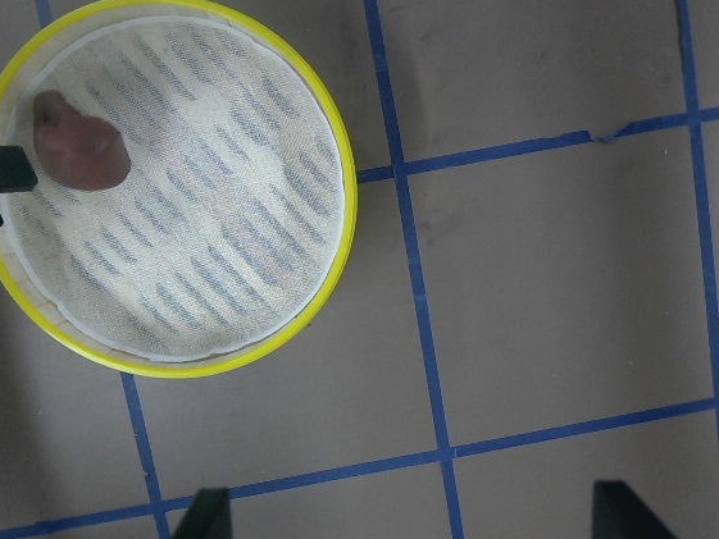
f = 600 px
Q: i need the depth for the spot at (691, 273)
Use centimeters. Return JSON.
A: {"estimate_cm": 48.3}
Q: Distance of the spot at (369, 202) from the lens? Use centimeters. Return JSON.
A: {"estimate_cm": 46.8}
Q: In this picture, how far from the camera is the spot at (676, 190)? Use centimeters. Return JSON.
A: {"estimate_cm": 47.4}
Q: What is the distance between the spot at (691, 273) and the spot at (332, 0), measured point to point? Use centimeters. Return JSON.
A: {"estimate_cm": 35.7}
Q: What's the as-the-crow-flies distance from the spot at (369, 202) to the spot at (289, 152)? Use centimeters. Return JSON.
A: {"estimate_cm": 10.8}
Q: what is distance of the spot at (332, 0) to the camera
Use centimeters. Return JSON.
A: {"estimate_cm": 44.9}
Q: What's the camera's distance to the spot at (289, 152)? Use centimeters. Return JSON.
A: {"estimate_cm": 37.6}
